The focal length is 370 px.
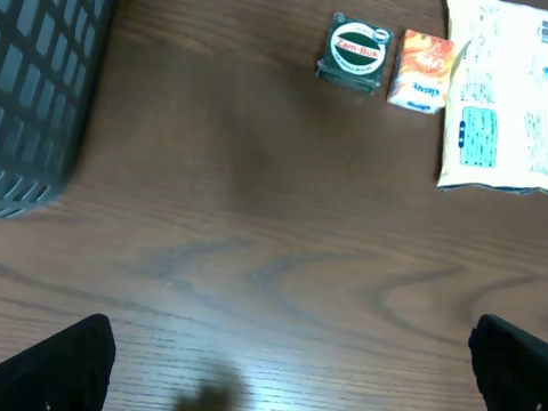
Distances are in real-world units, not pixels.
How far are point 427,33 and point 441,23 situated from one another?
2.2 cm

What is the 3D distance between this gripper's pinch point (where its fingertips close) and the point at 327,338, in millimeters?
271

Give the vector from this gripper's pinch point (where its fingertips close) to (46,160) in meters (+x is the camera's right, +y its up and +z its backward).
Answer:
(-0.170, 0.067, -0.182)

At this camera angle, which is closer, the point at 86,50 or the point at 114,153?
the point at 86,50

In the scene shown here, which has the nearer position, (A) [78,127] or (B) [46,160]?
(B) [46,160]

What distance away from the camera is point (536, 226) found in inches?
14.78

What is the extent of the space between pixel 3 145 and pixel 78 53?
0.356ft

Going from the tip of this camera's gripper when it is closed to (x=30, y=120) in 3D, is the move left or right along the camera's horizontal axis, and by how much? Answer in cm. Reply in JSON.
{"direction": "left", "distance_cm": 16.1}

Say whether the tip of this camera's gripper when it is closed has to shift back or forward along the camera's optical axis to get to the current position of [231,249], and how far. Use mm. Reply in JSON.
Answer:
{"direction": "forward", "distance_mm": 255}

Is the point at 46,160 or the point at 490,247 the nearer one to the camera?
the point at 46,160

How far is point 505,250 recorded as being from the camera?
37.0 centimetres

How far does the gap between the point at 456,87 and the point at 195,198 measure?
0.906 ft

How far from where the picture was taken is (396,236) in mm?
363

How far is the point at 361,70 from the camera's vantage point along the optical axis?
35.8 cm

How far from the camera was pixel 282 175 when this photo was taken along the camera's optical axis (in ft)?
1.190

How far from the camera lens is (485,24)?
1.196ft

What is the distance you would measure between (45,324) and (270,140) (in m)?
0.261

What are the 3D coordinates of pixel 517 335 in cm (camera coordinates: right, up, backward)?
(5.2, -2.8, -7.7)

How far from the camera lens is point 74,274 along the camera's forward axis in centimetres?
33.7

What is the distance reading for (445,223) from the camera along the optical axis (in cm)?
36.9

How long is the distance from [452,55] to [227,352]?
360 millimetres

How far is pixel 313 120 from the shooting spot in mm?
373

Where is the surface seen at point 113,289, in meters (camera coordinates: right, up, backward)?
(-0.144, -0.075, -0.337)

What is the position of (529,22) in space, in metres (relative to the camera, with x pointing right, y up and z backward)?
(0.261, 0.188, -0.366)

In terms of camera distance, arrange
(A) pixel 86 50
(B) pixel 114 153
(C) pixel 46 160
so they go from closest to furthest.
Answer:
(C) pixel 46 160 → (A) pixel 86 50 → (B) pixel 114 153

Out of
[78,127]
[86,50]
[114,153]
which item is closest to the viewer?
[86,50]

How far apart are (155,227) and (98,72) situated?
0.528ft
